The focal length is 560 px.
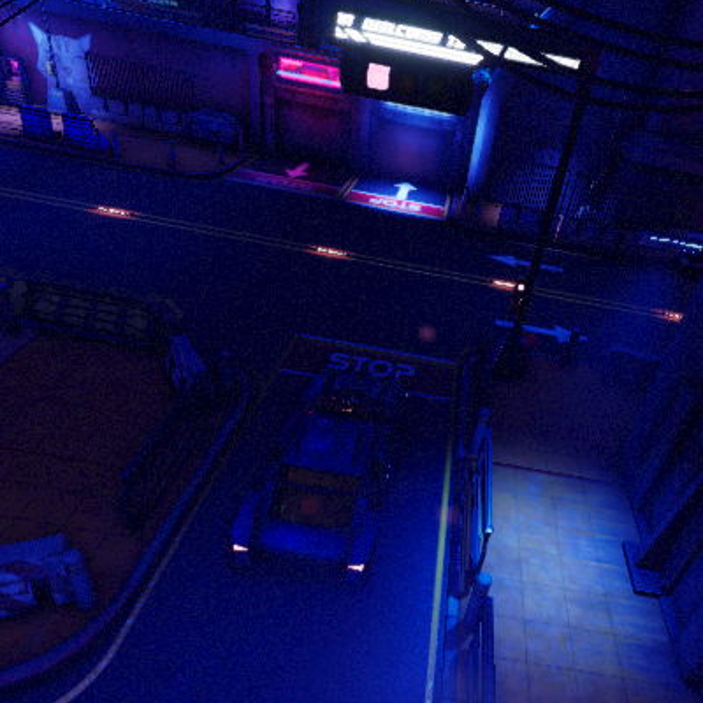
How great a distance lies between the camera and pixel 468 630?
7769 mm

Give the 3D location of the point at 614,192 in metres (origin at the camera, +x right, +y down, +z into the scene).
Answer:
(11.71, -6.99, 24.26)

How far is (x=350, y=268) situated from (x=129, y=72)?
18.0 meters

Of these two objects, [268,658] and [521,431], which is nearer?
[268,658]

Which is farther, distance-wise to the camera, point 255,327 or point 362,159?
point 362,159

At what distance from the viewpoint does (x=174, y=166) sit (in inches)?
1011

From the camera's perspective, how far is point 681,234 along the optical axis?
611cm

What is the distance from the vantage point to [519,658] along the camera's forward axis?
740 cm

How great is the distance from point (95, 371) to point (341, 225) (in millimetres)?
12376

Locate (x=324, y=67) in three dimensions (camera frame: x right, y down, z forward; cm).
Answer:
(-95, -1284, 2785)

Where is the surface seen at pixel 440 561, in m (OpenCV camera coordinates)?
(1.52, 3.56, 9.07)

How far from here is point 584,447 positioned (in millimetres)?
11667

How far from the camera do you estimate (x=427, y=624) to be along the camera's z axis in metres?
8.04

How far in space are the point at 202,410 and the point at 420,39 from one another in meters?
8.15

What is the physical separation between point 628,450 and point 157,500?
897cm

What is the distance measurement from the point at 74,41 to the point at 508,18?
21.2 meters

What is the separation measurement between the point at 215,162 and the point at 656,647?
84.5 feet

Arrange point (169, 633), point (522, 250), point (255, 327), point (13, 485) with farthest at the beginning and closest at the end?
1. point (522, 250)
2. point (255, 327)
3. point (13, 485)
4. point (169, 633)

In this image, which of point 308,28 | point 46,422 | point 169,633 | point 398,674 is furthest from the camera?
point 308,28

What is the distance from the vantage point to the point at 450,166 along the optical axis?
96.2 feet

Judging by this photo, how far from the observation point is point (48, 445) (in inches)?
423

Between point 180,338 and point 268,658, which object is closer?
point 268,658

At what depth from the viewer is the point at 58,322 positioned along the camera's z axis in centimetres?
1369
